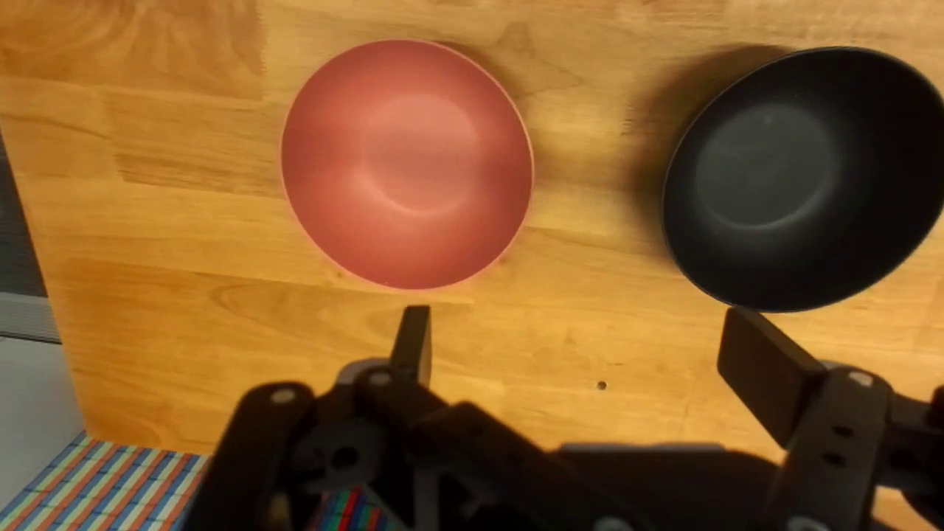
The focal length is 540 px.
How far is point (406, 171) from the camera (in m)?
0.431
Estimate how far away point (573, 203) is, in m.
0.434
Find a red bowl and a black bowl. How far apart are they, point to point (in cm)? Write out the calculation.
Red bowl: pixel (408, 159), depth ≈ 42.7 cm
Black bowl: pixel (804, 190), depth ≈ 40.6 cm
Offset across the image ≈ 30.1 cm
Depth offset = 42.7 − 40.6 = 2.1 cm
Straight-line distance = √(offset across the image² + depth offset²) = √(30.1² + 2.1²) = 30.2 cm
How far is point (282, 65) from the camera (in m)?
0.409
